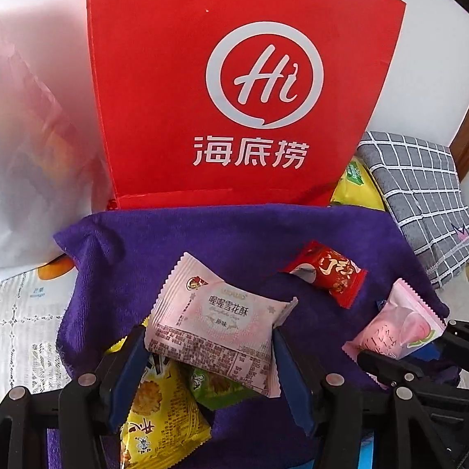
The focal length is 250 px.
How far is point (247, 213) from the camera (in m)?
0.22
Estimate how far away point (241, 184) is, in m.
0.21
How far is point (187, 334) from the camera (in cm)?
11.0
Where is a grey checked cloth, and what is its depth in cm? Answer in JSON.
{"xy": [414, 173], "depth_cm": 27.6}
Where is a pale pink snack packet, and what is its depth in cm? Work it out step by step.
Pixel: (205, 322)
Opposite edges: (208, 370), (240, 289)
Size in the image = √((240 - 208)² + (370 - 289)²) = 87 px
True size ≈ 4.1 cm
Distance from the camera = focal length × true size / size in the image = 250 × 4.1 / 87 = 11.8 cm
